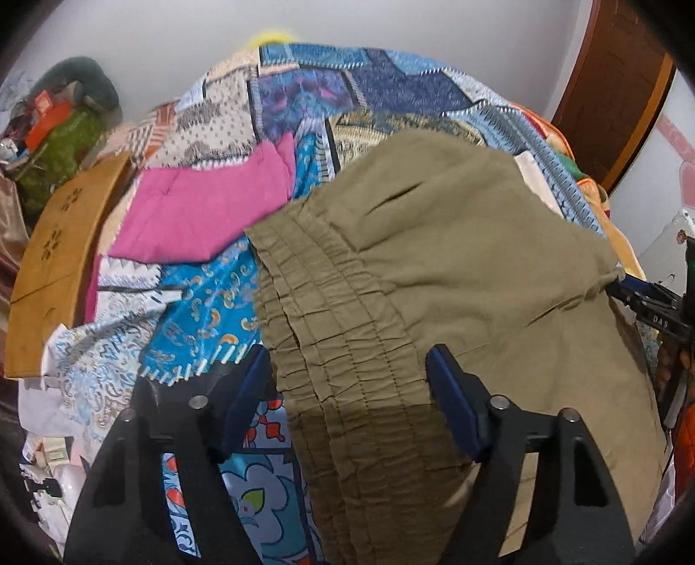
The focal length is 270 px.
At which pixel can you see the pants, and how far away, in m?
(434, 260), 0.143 m

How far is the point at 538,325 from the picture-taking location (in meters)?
0.131

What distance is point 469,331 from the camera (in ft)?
0.402

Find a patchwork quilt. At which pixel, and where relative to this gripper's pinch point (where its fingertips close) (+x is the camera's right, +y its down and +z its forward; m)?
(303, 100), offset (-0.082, -0.359, 0.269)

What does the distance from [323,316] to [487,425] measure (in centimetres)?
9.0

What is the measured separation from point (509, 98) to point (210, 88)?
6.735ft

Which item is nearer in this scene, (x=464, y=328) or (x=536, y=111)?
(x=464, y=328)

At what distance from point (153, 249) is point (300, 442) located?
26.6cm

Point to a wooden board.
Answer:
(56, 260)

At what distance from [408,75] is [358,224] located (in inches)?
19.83

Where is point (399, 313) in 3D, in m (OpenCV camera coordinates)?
(0.025, 0.016, 0.128)

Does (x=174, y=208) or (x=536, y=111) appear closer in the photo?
(x=174, y=208)

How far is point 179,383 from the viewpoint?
182mm

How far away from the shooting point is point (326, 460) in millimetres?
98

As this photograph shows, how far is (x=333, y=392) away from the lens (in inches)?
4.40

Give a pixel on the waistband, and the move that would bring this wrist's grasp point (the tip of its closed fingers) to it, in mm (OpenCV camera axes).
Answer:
(348,347), offset (0, -4, -10)

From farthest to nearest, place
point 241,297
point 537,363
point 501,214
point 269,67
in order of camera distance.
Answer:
1. point 269,67
2. point 241,297
3. point 501,214
4. point 537,363

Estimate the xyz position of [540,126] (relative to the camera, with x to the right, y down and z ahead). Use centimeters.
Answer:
(38.3, -30.8, 36.7)

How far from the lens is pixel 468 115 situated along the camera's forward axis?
1.253 ft

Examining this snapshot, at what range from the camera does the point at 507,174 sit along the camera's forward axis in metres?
0.169

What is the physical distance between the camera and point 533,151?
0.333 meters
